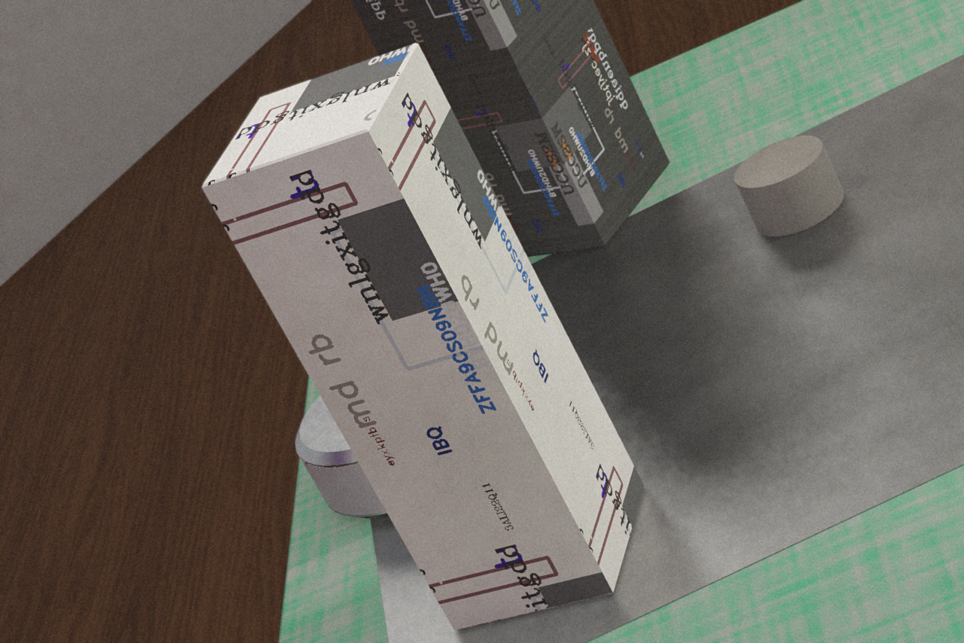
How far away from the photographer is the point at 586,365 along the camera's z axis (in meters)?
1.03

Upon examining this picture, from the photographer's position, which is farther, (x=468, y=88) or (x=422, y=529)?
(x=468, y=88)

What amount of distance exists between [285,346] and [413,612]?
2262 millimetres

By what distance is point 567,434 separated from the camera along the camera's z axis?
2.868ft

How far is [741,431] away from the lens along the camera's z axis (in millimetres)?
931

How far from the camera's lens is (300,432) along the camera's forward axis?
1.02 metres

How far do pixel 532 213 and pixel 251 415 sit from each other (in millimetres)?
1936

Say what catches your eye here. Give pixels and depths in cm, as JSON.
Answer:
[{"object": "cap", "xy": [789, 186], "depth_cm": 104.2}]

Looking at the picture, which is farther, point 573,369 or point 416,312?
point 573,369

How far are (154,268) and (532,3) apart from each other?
2597 mm

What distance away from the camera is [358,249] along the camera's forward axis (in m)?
0.82

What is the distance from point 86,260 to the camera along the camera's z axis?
381.3 centimetres

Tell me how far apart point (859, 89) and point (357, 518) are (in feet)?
1.09

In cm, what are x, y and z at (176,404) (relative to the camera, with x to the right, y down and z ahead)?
(-39.9, 10.9, 317.4)

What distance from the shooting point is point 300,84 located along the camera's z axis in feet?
2.83

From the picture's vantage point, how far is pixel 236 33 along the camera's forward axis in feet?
14.19

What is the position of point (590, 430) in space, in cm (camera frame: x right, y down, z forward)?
(4.0, 4.0, 89.5)

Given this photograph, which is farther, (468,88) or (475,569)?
(468,88)
